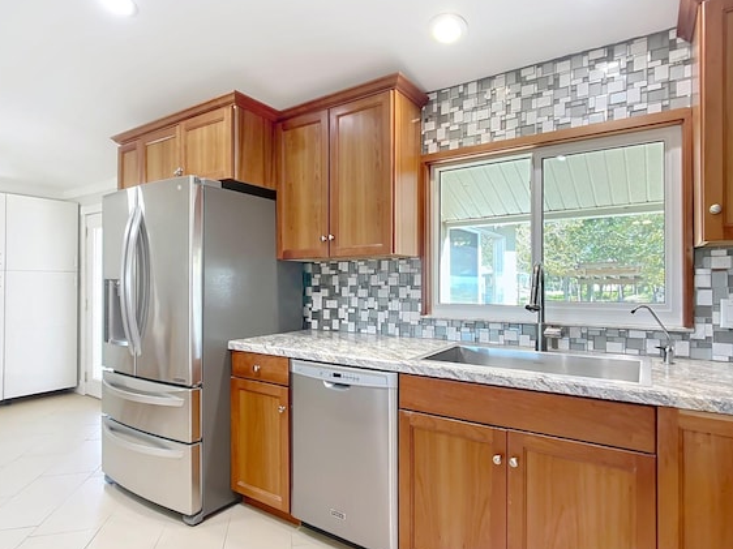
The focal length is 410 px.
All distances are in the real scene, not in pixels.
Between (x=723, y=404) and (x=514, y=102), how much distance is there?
159 centimetres

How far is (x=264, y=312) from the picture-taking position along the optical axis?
8.06ft

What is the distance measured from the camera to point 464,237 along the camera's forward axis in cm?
232

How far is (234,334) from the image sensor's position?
2266mm

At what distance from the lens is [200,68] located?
2154mm

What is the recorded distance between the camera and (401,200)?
2.14m

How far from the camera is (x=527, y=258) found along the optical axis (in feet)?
6.95

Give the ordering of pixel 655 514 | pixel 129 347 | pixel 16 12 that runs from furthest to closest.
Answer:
pixel 129 347, pixel 16 12, pixel 655 514

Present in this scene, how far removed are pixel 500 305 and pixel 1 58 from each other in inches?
110

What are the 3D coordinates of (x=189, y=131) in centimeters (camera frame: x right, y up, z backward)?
(-104, 85, -247)

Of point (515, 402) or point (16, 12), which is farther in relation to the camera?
point (16, 12)

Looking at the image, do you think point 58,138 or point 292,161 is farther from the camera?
point 58,138

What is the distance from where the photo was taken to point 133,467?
231 cm

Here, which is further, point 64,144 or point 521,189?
point 64,144

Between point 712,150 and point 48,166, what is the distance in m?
4.89

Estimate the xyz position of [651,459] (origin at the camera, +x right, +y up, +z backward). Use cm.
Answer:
(85, -55, -120)

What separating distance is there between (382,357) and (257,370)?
29.0 inches

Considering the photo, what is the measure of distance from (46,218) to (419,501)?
4714 millimetres

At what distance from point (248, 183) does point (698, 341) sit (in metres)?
2.28

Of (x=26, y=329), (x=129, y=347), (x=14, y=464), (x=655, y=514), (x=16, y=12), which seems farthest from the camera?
(x=26, y=329)

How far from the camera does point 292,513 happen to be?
200 centimetres

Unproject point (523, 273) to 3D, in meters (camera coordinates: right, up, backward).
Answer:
(0.82, 0.01, -2.12)

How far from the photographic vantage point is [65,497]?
2.40 metres
